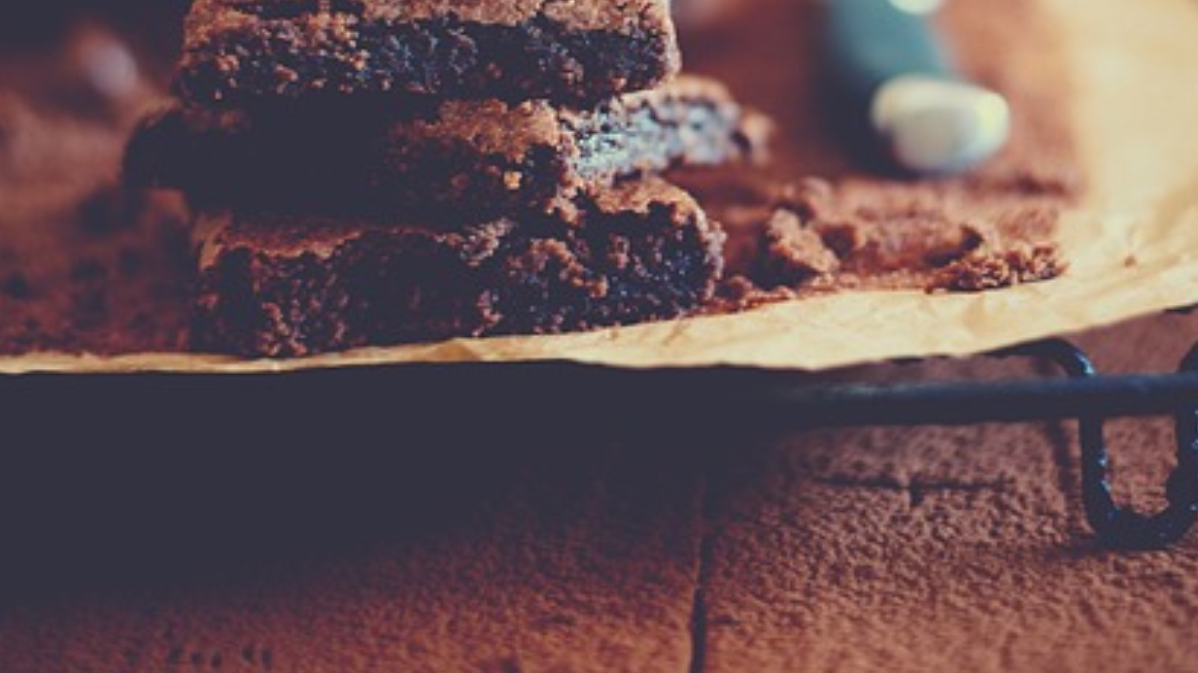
### Report the point-to-point distance between the chocolate brownie at pixel [435, 152] and the wire cooling rack at pixel [1091, 406]. Reply in plain English.
81 mm

### Estimate the distance that separates the point at [476, 342] and the metal rack leg at pixel [1132, 517]. Reply in plain English.
Roughly 77 mm in a straight line.

### How far does the wire cooling rack lie from the point of view of this shot? Reply in plain English.
About 315 mm.

### What's the camera depth reading for the metal rack leg? Reply in plain English.
I'd estimate 332 mm.

### How far from the camera would you say the chocolate brownie at pixel [435, 152] is? Reply in plain English.
Its depth is about 340 mm.

### What is the distance between the camera and the point at [476, 342]? Reply in plain English.
Its depth is about 336 mm.

### Range to the point at [549, 665]? Reply in plain English.
I'd say 317 mm.

### Depth estimate for the point at [511, 123], please. Reply in plain English.
It's about 340 mm away.

